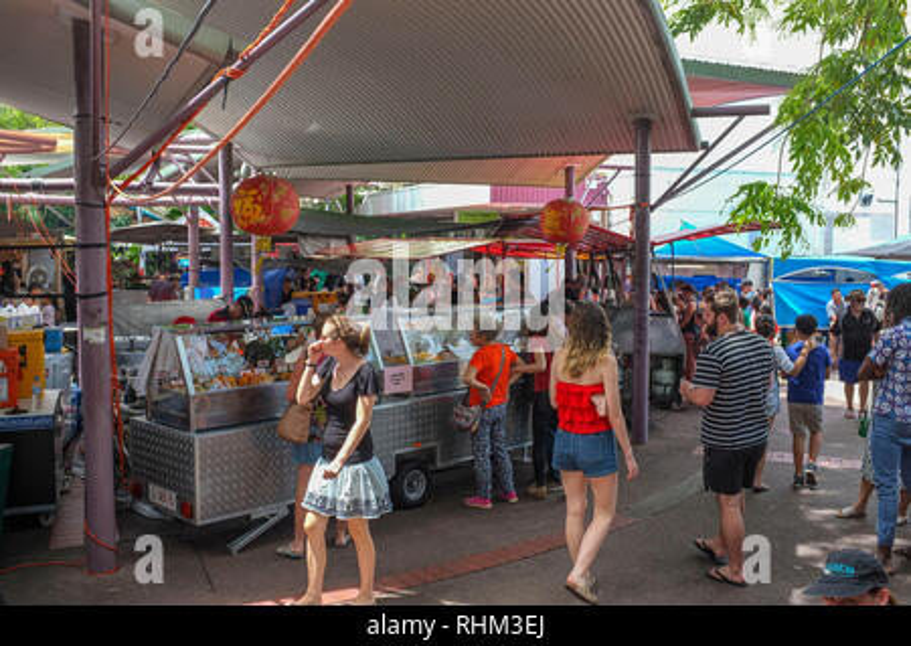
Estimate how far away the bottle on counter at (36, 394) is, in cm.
685.2
